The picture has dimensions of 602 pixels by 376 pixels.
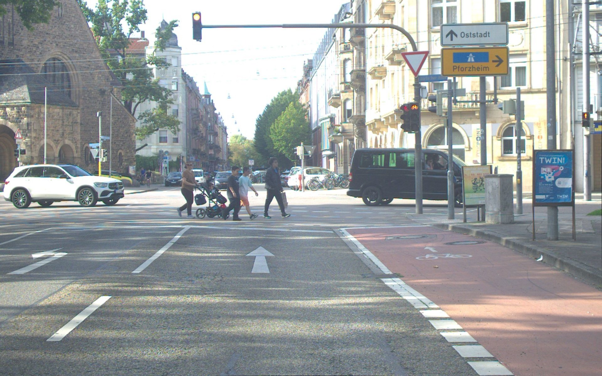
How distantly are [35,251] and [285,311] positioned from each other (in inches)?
361

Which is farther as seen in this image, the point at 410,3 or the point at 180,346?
the point at 410,3

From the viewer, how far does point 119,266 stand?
1559cm

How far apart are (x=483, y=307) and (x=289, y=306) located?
2034 mm

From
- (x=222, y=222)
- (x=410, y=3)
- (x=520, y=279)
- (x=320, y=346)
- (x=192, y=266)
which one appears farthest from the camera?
(x=410, y=3)

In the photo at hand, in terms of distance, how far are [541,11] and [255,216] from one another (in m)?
35.2

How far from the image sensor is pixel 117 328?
9.81 m

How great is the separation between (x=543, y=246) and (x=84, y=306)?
8.22m

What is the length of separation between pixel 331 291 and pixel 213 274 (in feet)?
8.07

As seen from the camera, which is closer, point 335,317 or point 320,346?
point 320,346

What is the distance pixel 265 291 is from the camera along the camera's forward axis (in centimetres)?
1276

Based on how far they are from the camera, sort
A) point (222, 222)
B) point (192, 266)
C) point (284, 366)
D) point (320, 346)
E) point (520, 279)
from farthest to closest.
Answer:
point (222, 222)
point (192, 266)
point (520, 279)
point (320, 346)
point (284, 366)

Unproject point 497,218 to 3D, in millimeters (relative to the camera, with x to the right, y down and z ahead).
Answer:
(4257, 738, 23063)

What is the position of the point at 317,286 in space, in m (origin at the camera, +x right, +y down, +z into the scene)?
(0.23, 1.27, 13.43)

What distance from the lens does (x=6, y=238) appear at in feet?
74.4

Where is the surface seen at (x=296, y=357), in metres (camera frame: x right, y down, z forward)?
(-0.02, 1.35, 8.40)

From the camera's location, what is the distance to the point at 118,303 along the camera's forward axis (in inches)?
457

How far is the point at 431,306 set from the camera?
36.8 feet

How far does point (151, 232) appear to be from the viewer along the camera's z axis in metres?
22.7

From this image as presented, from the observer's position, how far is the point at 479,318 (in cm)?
1039

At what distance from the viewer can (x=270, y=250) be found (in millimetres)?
18943

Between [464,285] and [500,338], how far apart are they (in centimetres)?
418
